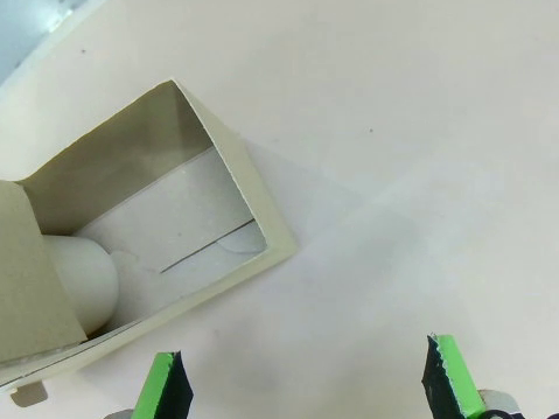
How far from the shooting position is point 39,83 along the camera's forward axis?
298 mm

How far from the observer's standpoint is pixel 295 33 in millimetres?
262

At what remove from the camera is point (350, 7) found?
0.848 feet

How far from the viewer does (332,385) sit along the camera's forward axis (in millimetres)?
224

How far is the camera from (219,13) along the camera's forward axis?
0.903ft

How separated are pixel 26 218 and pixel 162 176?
0.101 m

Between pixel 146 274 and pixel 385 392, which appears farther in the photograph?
pixel 146 274

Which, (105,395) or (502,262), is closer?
(502,262)

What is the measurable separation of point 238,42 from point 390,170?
5.18 inches

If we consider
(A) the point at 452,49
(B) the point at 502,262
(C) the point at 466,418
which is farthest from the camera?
(A) the point at 452,49

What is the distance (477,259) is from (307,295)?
0.100m

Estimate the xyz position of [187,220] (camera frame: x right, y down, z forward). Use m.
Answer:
(-0.056, 0.006, 0.255)

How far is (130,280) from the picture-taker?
25.6 cm

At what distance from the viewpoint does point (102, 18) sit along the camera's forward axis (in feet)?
0.971

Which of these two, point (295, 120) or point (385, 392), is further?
point (295, 120)

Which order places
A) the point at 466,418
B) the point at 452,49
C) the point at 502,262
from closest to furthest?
the point at 466,418 < the point at 502,262 < the point at 452,49

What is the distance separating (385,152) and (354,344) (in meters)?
0.112

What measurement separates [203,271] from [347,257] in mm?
85

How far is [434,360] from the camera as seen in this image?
0.118m

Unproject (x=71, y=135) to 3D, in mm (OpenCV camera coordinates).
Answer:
(-152, -56, 282)

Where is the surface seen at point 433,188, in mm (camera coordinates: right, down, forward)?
(88, -13, 231)

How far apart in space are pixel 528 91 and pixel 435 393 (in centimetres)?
20.7

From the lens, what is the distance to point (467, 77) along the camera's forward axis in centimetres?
23.7
